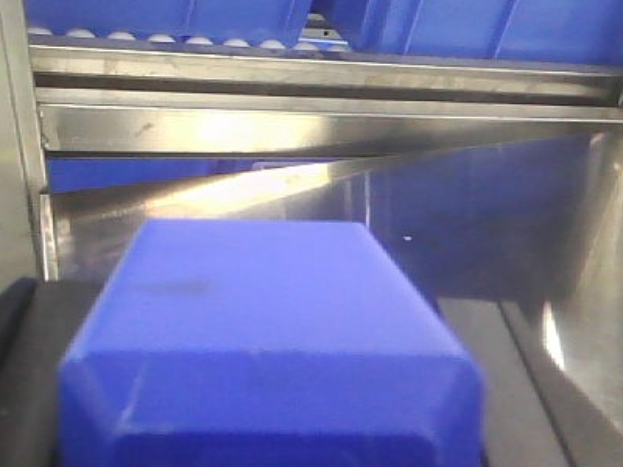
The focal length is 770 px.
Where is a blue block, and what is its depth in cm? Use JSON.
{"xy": [270, 400], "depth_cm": 7.3}
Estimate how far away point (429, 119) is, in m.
0.67
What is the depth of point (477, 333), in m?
0.10
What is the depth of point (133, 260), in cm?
10.8
